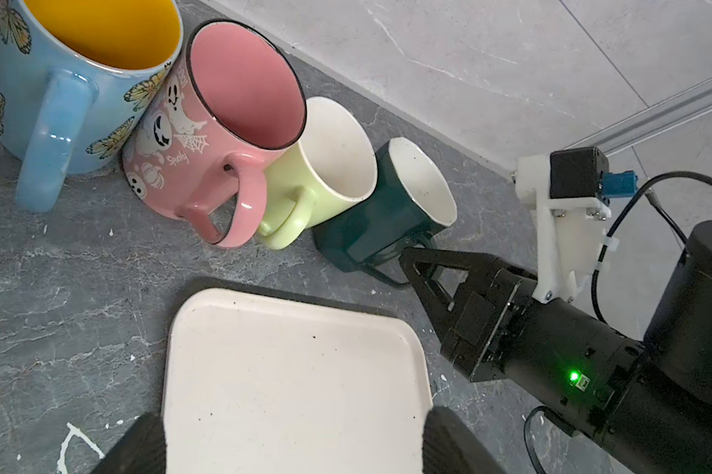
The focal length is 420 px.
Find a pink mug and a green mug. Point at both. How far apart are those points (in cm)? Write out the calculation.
Pink mug: pixel (220, 154), depth ≈ 24.3 cm
Green mug: pixel (406, 211), depth ≈ 33.6 cm
Gap in the image plane ≈ 13.7 cm
Depth gap = 33.6 - 24.3 = 9.3 cm
Total distance = √(gap in the image plane² + depth gap²) = √(13.7² + 9.3²) = 16.6 cm
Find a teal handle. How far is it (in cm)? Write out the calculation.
Pixel: (71, 94)
Edge pixels: (27, 209), (77, 76)
Apparent size = √((77 - 27)² + (209 - 76)²) = 142 px
True size ≈ 7.0 cm
Depth = focal length × true size / apparent size = 420 × 7.0 / 142 = 20.7 cm
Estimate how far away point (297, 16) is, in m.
0.50
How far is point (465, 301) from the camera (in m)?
0.27
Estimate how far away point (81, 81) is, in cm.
19.8
